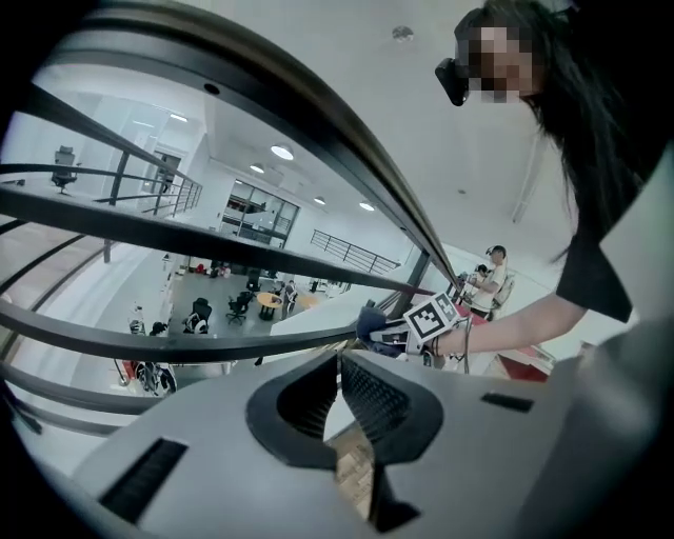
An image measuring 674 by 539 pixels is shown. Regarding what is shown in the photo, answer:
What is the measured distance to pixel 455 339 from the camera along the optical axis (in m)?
0.264

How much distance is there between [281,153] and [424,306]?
3902 millimetres

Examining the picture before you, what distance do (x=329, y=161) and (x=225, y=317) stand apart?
18.591ft

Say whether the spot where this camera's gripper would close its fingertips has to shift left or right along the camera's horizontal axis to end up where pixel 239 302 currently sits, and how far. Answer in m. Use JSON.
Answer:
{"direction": "left", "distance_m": 2.981}

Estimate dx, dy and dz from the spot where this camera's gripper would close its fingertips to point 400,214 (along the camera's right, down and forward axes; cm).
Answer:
(14.3, -19.1, 25.2)

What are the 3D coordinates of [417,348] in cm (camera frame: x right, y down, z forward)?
(15.5, 15.4, 27.5)

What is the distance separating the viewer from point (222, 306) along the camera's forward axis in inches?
183.39

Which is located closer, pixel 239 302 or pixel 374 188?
pixel 374 188

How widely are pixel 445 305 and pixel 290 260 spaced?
299 mm

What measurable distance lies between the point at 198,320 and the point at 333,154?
14.814 feet

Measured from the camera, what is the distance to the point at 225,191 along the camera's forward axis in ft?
17.320

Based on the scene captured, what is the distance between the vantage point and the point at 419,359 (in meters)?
0.288

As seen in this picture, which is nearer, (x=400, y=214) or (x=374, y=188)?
(x=374, y=188)

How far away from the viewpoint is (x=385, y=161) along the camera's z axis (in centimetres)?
24.3

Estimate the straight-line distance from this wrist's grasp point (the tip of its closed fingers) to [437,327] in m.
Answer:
0.230

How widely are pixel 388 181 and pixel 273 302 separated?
557.3cm

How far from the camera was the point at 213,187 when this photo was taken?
192.91 inches

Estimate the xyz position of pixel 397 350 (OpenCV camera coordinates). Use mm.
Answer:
(137, 186, 336)

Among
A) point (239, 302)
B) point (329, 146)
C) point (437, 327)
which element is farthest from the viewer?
point (239, 302)

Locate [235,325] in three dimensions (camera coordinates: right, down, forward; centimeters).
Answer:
(-316.0, 169.5, 421.8)

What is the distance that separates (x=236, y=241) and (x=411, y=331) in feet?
1.089

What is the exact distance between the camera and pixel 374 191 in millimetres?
280

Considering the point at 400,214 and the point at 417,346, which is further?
the point at 400,214

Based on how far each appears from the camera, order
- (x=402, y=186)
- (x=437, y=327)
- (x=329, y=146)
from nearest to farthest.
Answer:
(x=329, y=146) → (x=437, y=327) → (x=402, y=186)

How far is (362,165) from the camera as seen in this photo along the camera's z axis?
0.228 metres

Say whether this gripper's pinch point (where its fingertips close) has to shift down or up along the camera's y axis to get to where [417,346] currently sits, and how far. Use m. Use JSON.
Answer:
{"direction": "down", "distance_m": 0.098}

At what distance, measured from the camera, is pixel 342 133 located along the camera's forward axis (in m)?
0.177
